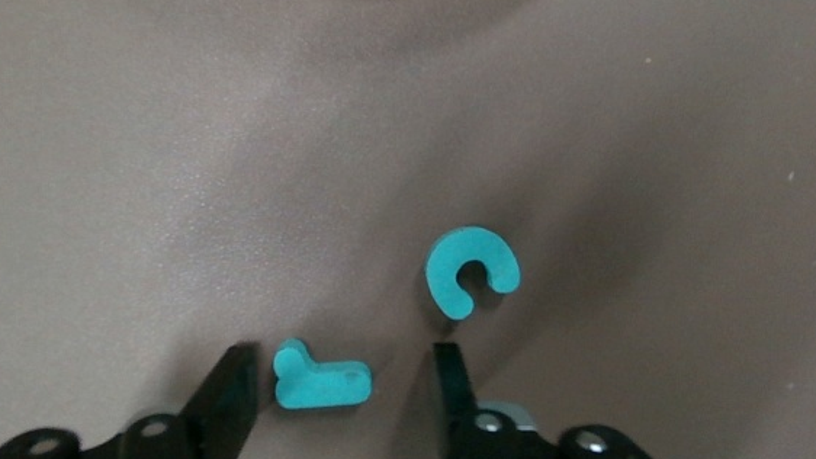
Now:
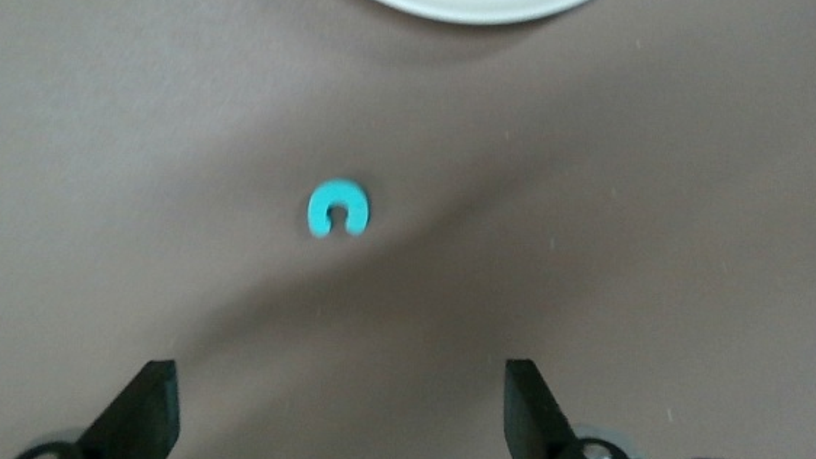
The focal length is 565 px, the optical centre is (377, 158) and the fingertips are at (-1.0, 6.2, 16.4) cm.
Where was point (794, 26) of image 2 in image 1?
out of view
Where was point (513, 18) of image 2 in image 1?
out of view
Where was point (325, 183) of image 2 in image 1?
[438, 244]
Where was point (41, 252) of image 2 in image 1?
out of view
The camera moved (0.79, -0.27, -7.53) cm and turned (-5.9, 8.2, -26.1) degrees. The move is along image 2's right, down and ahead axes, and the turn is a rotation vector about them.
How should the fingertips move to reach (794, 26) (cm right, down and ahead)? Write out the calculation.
In image 1: out of view, so can't triangulate
Depth ~ 25.8 cm
Right of the camera ~ 19.3 cm
Down from the camera ~ -6.1 cm
From the fingertips = (right, down, depth) - fingertips = (19.3, -6.1, 25.8) - (-1.0, 6.2, 16.4) = (20.3, -12.3, 9.4) cm
Between the fingers? no
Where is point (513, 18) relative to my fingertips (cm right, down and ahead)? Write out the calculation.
In image 1: out of view, so can't triangulate
Depth ~ 21.4 cm
Right of the camera = (x - centre x) * depth / focal length = (513 - 377) * 21.4 / 565 = 5.2 cm
Down from the camera = (y - centre y) * depth / focal length = (18 - 158) * 21.4 / 565 = -5.3 cm
From the fingertips = (right, down, depth) - fingertips = (5.2, -5.3, 21.4) - (-1.0, 6.2, 16.4) = (6.2, -11.5, 5.0) cm
Between the fingers? no
